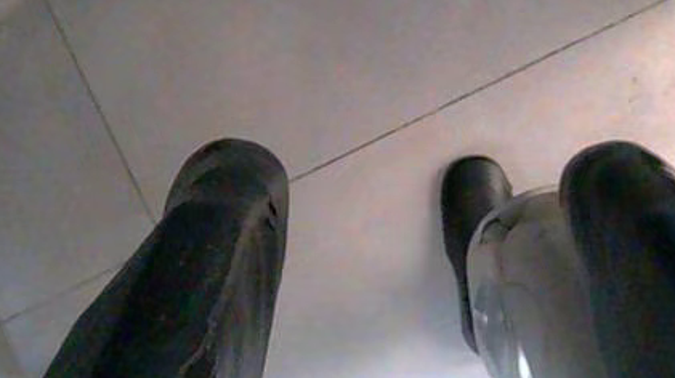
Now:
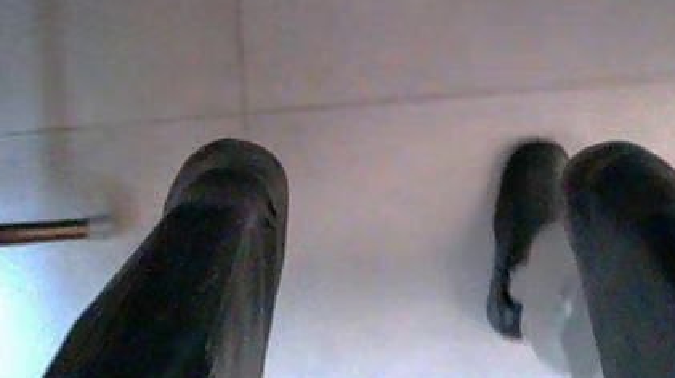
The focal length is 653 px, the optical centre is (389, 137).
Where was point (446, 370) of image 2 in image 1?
out of view
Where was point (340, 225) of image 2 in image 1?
[298, 312]
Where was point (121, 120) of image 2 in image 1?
[48, 295]
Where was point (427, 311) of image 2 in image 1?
[410, 360]
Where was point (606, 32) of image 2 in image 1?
[475, 35]
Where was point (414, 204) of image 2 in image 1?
[359, 266]
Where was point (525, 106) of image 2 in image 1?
[426, 134]
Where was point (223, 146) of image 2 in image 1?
on the gripper
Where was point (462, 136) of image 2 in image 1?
[379, 186]
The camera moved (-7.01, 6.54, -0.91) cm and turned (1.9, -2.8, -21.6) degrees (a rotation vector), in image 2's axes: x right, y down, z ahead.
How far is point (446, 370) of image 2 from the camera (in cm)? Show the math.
In image 1: out of view, so can't triangulate
Depth by eye ≈ 62.8 cm
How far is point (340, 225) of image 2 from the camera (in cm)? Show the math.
In image 1: (298, 312)
Lens distortion: small
With the camera's turn undone = (298, 312) rotated by (-1.9, 2.8, 21.6) degrees = (267, 293)
Disparity in x = 267 - 340 = -73 px
Pixels from centre = 267 - 389 = -122 px
Depth = (focal length * move right - pixels from centre * move ahead) / disparity = (653 * (-7.01) - (-122) * (-0.91)) / (-73) = (-4577.53 - 111.02) / (-73) = -4688.55 / (-73) = 64.2 cm
